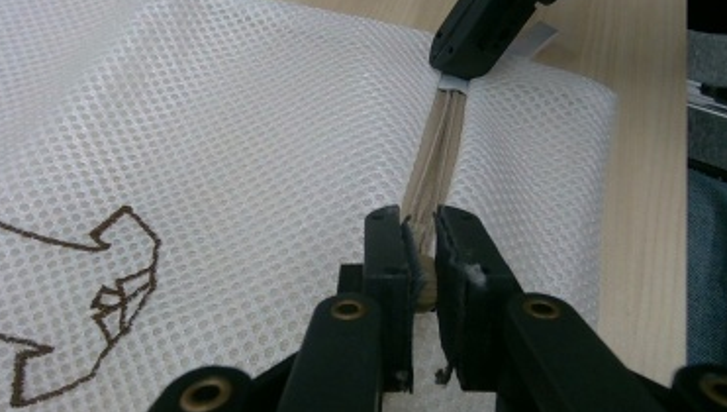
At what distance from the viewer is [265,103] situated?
17.7cm

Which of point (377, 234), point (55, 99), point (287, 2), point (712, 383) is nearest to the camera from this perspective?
point (712, 383)

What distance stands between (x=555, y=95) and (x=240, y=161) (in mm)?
130

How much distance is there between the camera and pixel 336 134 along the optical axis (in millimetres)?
170

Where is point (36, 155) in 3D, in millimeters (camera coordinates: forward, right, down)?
(159, -118, -18)

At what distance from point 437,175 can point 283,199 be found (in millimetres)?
58

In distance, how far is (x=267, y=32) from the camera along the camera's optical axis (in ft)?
0.641

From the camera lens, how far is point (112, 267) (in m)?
0.143

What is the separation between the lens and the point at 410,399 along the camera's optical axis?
10.6 centimetres

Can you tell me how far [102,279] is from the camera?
14.1 cm

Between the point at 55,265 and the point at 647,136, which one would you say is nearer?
the point at 55,265

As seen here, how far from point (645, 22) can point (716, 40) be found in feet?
3.844

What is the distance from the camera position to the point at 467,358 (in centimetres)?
7.2

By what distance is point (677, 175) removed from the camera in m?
0.166

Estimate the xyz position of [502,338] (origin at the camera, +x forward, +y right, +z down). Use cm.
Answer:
(7.1, 2.4, 2.3)

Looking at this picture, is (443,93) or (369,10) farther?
(369,10)

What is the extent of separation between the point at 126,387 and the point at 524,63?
18.7cm

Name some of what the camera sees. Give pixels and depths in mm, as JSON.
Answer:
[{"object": "closed zipper", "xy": [439, 144], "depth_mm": 166}, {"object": "brown outline logo", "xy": [87, 291], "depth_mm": 139}]
